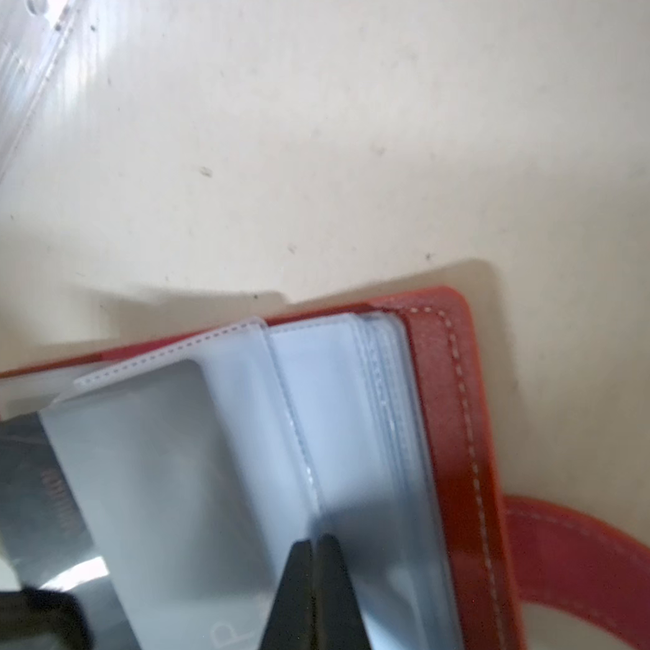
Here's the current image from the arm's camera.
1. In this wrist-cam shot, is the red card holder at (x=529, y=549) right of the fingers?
Yes.
